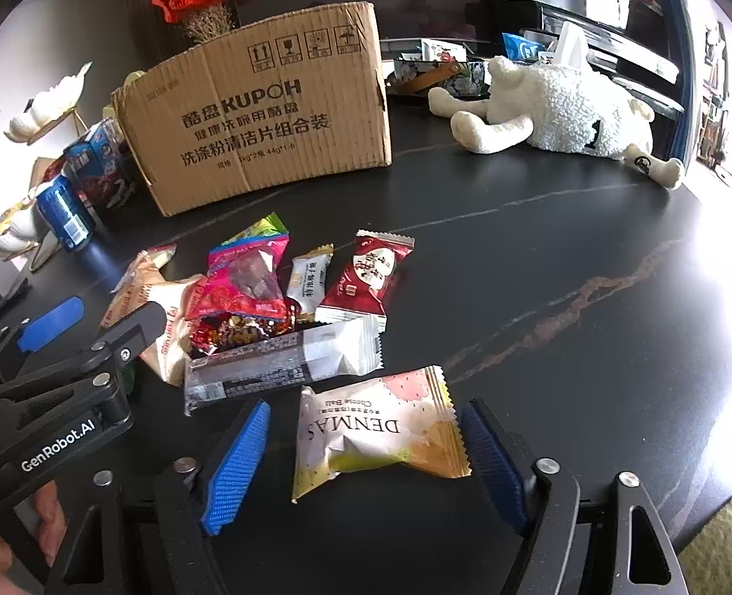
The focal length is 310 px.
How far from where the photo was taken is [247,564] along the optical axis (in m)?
0.088

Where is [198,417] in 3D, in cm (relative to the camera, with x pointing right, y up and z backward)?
(-8.6, -6.0, -13.5)

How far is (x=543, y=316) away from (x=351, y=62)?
214 millimetres

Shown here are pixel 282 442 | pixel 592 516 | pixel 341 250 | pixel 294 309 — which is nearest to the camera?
pixel 592 516

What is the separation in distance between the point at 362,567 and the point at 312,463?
0.167ft

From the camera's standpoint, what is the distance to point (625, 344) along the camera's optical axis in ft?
0.424

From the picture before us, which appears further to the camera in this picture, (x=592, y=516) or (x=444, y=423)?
(x=444, y=423)

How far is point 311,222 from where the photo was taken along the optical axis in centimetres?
22.5

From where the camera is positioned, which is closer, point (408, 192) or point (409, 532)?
point (409, 532)

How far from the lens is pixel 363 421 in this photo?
10.1 cm

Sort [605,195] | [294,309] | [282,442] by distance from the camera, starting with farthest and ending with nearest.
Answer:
1. [605,195]
2. [294,309]
3. [282,442]

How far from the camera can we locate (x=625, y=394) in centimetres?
11.2

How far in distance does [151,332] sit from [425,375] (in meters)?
0.126

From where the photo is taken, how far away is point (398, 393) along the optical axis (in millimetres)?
115

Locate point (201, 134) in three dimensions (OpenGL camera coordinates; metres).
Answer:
(-0.137, 0.138, -0.209)

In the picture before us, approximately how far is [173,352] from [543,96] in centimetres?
38.1

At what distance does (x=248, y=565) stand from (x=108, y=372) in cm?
9.6

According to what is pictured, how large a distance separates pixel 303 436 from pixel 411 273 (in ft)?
0.365

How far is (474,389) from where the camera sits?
0.130 meters

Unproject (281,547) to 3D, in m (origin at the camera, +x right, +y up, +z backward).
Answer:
(-0.035, -0.101, -0.094)

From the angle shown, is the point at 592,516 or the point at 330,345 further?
the point at 330,345

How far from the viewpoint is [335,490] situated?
109 millimetres

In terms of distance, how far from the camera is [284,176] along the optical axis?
25.5 cm
